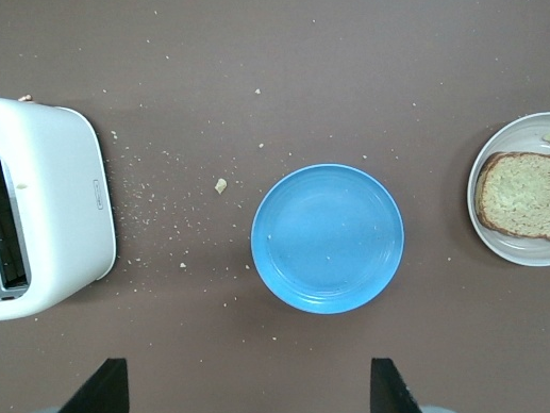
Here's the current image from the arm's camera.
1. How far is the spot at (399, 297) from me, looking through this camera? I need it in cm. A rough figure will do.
56 centimeters.
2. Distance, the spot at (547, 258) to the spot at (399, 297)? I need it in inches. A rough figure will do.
8 inches.
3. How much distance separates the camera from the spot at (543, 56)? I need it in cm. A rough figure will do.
52 centimeters.
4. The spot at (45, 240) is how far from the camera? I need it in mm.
402 millimeters.
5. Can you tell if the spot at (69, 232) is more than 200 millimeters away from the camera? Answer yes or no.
Yes.
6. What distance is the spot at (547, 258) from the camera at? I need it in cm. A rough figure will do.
54 centimeters.
